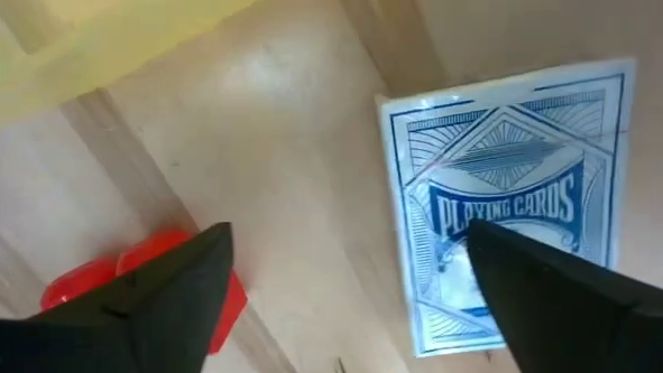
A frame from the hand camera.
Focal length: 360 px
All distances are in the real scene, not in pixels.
The spot at pixel x=558, y=278 from the spot at pixel x=349, y=161, distance?
Answer: 72 mm
What depth does the camera see the spot at pixel x=558, y=278 at?
Answer: 73 mm
What's the depth to the spot at pixel x=157, y=289?
Answer: 66 mm
